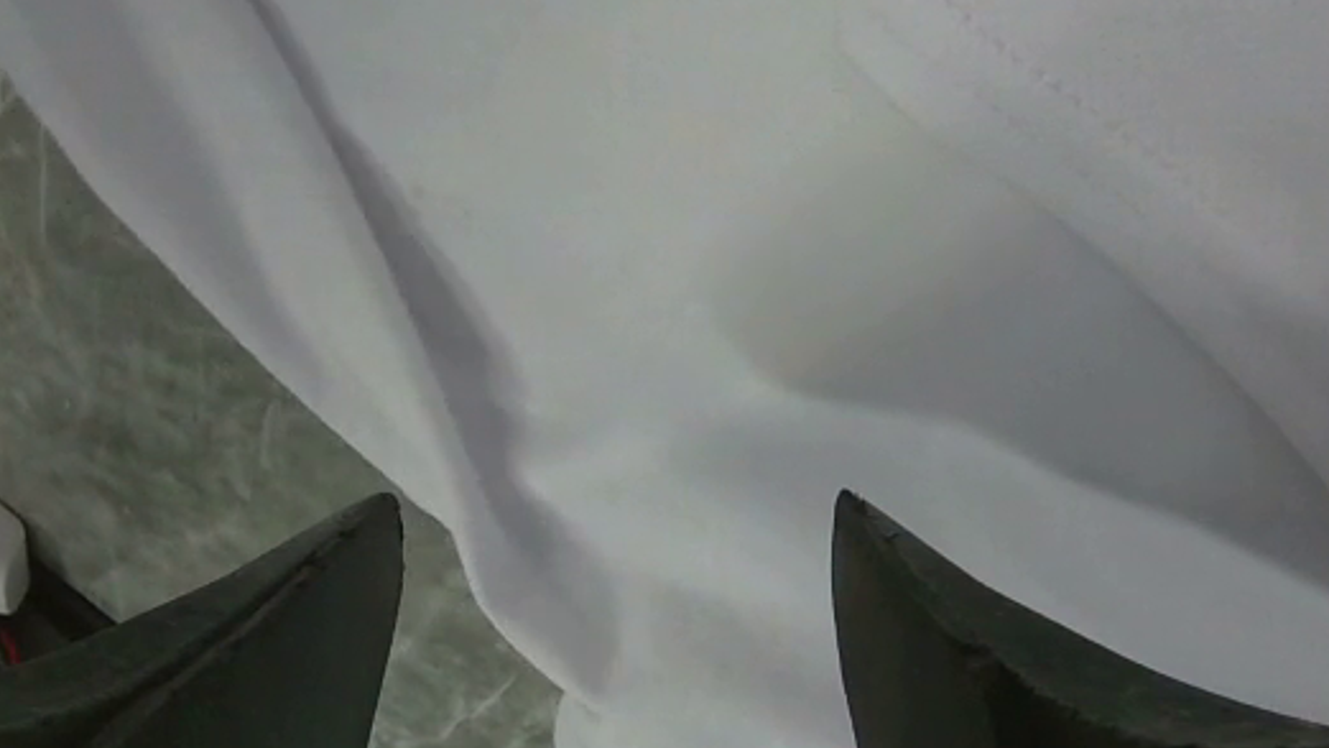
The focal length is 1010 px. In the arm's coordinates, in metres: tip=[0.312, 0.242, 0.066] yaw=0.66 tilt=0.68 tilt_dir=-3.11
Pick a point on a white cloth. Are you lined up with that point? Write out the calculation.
White cloth: pixel (460, 80)
Where the gripper would land, going straight down: (768, 386)
Gap right in the image ≈ -0.068 m
Gap up in the image ≈ 0.049 m
Image right, in the arm's axes = (cos(yaw), sin(yaw)) = (cos(0.66), sin(0.66)) = (0.790, 0.613)
Image up, in the arm's axes = (-sin(yaw), cos(yaw)) = (-0.613, 0.790)
Move = gap right × image right + gap up × image up = -0.068 × (0.790, 0.613) + 0.049 × (-0.613, 0.790) = (-0.084, -0.003) m
Target = tip + move = (0.312, 0.242) + (-0.084, -0.003) = (0.228, 0.239) m
Distance to move = √((-0.084)² + (-0.003)²) = 0.084 m
Lined up (within 0.02 m)? 0.084 ≥ 0.02, so no
